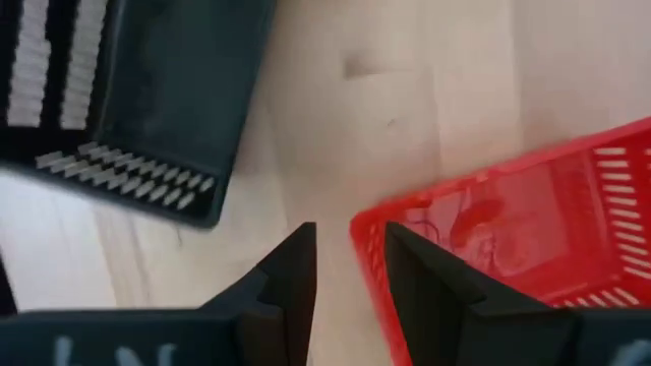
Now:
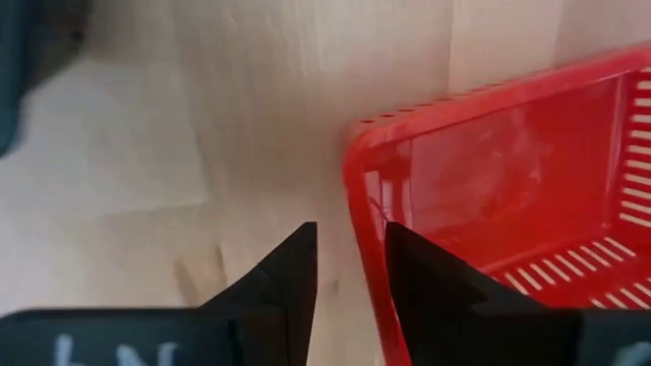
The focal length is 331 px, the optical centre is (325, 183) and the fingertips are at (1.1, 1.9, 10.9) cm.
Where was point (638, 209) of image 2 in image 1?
[636, 263]
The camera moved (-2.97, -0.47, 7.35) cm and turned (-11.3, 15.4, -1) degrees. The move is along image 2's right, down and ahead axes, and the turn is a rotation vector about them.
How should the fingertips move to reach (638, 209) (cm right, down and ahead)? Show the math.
In image 1: (636, 263)
Lens distortion: small
Without the rotation = (636, 263) rotated by (11.3, -15.4, 1) degrees = (494, 192)
Parallax in x = 494 − 638 = -144 px
Pixels from centre = 494 − 325 = 169 px
Depth = (focal length × move right − pixels from centre × move ahead) / parallax = (331 × (-2.97) − 169 × 7.35) / (-144) = (-983.07 − 1242.15) / (-144) = -2225.22 / (-144) = 15.5 cm
Right of the camera ≈ 14.9 cm
Down from the camera ≈ 1.2 cm
Offset = (right, down, depth) − fingertips = (14.9, 1.2, 15.5) − (1.1, 1.9, 10.9) = (13.8, -0.7, 4.6) cm
Between the fingers? no
